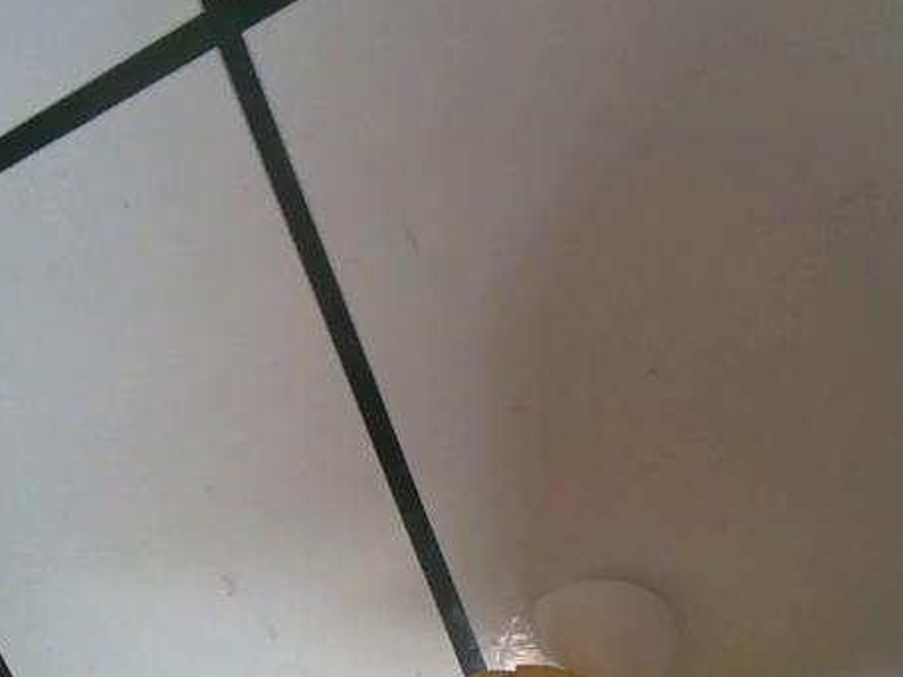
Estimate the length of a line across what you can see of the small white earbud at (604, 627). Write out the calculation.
Physical size ≈ 1.8 cm
Edge pixels: (539, 601), (677, 656)
Size in pixels = √((677 - 539)² + (656 - 601)²) = 149 px
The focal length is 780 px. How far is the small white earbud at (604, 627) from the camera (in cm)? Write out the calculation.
Depth = focal length · physical size / size in pixels = 780 · 1.8 / 149 = 9.4 cm
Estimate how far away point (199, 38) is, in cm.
8.9
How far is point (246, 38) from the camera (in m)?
0.087
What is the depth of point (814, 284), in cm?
7.5
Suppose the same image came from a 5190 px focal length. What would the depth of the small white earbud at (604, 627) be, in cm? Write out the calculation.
Depth = focal length · physical size / size in pixels = 5190 · 1.8 / 149 = 62.7 cm
